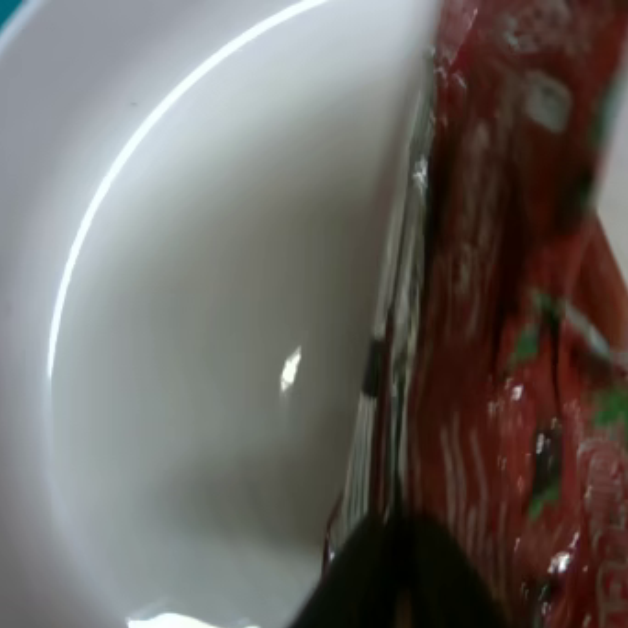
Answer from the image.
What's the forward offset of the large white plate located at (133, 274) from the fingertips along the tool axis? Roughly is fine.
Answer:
2 centimetres
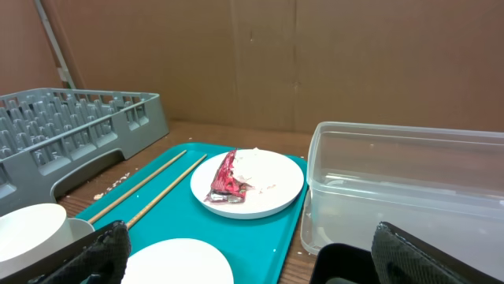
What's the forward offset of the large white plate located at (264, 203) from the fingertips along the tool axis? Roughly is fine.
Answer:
24 centimetres
